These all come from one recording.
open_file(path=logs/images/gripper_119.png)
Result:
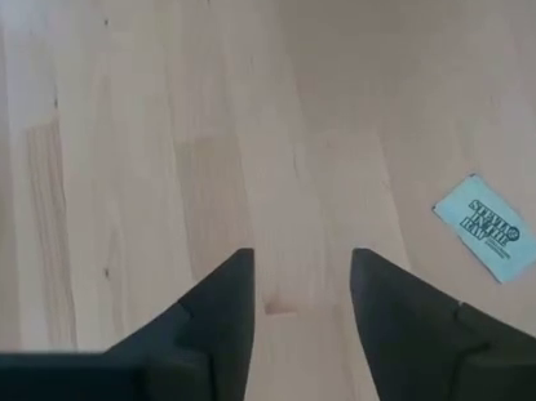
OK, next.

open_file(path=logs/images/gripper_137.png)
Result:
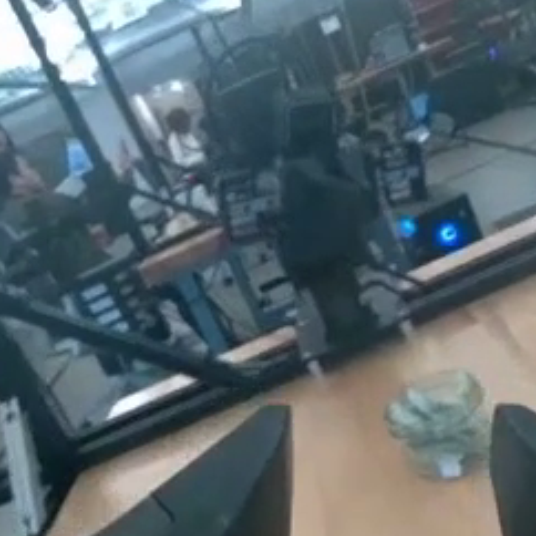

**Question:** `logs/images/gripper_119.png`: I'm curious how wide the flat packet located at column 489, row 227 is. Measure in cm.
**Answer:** 3.6

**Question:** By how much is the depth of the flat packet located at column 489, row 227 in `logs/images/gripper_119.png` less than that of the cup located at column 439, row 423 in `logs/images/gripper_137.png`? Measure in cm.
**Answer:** 22.7

